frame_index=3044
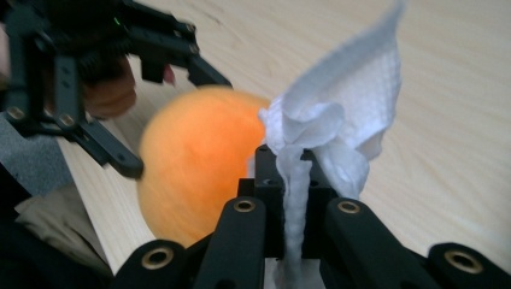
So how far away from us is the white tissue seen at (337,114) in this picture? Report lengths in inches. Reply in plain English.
4 inches, roughly.
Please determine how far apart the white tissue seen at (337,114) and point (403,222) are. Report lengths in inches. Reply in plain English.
About 6 inches, straight-line.
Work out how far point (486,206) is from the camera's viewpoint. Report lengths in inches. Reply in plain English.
Estimated at 8 inches.
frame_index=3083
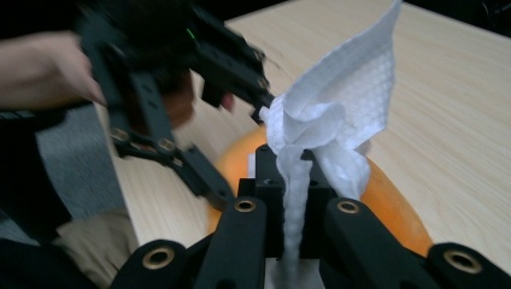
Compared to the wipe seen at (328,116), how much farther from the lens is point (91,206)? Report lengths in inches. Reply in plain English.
Something like 36 inches.
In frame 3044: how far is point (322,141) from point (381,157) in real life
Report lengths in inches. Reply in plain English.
Roughly 7 inches in a straight line.
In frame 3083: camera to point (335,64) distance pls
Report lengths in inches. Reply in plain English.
Around 4 inches.
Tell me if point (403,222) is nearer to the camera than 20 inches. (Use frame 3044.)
Yes.
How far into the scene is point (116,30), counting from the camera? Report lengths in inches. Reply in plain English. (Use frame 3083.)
Roughly 5 inches.
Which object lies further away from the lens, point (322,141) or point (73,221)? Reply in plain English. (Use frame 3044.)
Point (73,221).
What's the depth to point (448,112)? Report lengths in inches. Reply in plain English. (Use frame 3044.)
The depth is 10 inches.
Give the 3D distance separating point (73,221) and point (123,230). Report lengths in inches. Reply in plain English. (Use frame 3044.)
That's roughly 6 inches.
